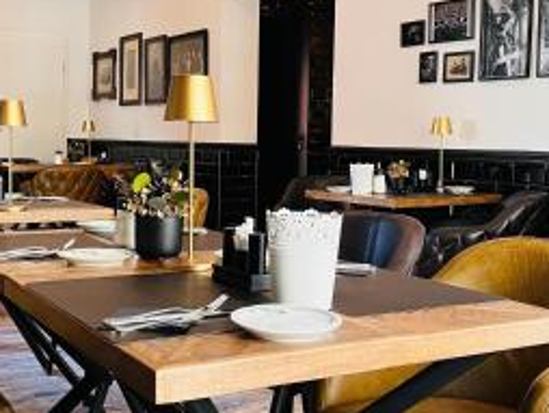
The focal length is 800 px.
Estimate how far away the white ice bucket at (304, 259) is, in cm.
158.4
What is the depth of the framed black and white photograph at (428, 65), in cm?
566.4
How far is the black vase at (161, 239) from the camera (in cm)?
219.3
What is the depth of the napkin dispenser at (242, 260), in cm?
182.4
